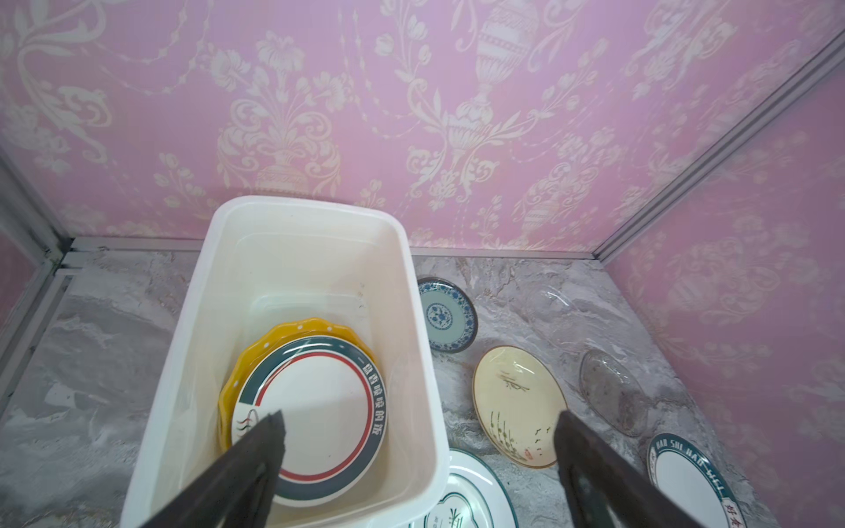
quick check: the white bin at (x=201, y=293) left or right of the tool tip
left
Looking down the gripper's axis, how far ahead of the tips is the white bin at (x=201, y=293)? Report lengths in cm.
17.9
